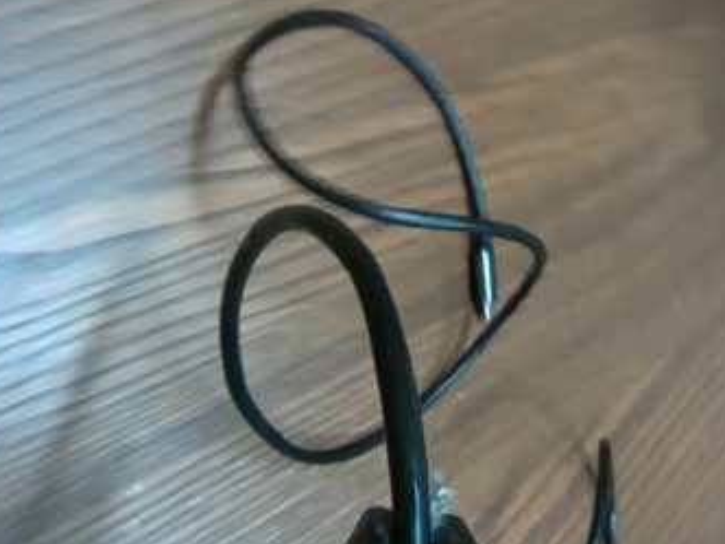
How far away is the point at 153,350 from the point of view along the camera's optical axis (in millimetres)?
223

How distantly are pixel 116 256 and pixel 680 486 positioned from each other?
29.6 centimetres

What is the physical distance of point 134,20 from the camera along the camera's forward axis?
232 mm

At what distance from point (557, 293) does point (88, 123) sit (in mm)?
205

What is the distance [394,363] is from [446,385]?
189 millimetres

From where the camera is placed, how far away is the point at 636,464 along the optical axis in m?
0.336

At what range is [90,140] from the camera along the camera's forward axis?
0.221 meters

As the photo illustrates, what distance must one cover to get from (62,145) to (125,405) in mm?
78

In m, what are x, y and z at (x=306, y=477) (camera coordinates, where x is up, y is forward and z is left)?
(-0.071, 0.245, 0.019)

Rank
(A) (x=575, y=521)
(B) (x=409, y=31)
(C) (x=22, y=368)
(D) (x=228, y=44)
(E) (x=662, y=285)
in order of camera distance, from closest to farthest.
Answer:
(C) (x=22, y=368), (D) (x=228, y=44), (B) (x=409, y=31), (A) (x=575, y=521), (E) (x=662, y=285)

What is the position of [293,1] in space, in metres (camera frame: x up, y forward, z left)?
(0.098, 0.263, 0.024)

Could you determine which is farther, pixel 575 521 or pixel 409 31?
pixel 575 521

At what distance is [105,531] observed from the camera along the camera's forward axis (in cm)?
21.0

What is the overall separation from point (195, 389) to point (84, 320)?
0.129ft

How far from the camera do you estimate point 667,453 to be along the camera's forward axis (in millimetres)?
349

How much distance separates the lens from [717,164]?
1.318ft

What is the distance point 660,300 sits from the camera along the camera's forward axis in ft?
1.177

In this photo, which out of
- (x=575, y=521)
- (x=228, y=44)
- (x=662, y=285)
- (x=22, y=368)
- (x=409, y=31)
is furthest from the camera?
(x=662, y=285)

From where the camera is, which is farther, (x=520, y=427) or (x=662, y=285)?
(x=662, y=285)

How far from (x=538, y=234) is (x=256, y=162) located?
0.136 m

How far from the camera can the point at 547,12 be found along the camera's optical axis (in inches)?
13.20

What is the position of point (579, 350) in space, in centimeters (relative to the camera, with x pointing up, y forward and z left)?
(-3.7, 32.2, -10.1)

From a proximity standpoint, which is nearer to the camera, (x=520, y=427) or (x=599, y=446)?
(x=520, y=427)
